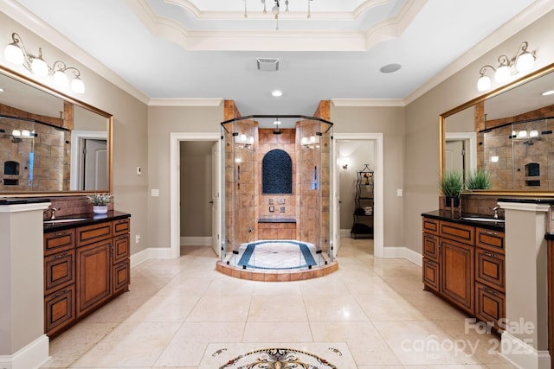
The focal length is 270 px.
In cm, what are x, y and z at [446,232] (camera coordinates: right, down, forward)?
(169, 48, 269)

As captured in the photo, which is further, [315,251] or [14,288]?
[315,251]

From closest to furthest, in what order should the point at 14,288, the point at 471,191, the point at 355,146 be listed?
1. the point at 14,288
2. the point at 471,191
3. the point at 355,146

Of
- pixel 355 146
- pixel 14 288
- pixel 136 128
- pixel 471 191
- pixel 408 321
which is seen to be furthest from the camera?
pixel 355 146

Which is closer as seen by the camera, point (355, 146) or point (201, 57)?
point (201, 57)

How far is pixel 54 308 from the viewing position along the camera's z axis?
2041mm

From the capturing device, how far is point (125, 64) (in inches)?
130

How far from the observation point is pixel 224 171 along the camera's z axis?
4.20 m

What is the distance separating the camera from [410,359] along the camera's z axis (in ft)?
6.07

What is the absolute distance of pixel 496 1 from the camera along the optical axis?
2.20 m

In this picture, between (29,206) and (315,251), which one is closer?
(29,206)

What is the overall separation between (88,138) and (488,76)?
4.47m

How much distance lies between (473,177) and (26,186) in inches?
174

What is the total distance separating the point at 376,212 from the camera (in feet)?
15.1

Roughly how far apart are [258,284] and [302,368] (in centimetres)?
164

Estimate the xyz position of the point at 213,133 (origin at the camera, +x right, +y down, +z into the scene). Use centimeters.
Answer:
(-107, -86, 452)

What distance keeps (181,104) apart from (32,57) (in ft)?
7.17

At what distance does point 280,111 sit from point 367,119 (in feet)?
5.52

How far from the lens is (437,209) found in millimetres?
3699

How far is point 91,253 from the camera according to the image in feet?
8.00

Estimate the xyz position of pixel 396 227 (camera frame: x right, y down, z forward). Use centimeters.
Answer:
(204, 74, 458)

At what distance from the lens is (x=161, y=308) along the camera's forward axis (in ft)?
8.73

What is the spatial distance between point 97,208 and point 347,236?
514 centimetres
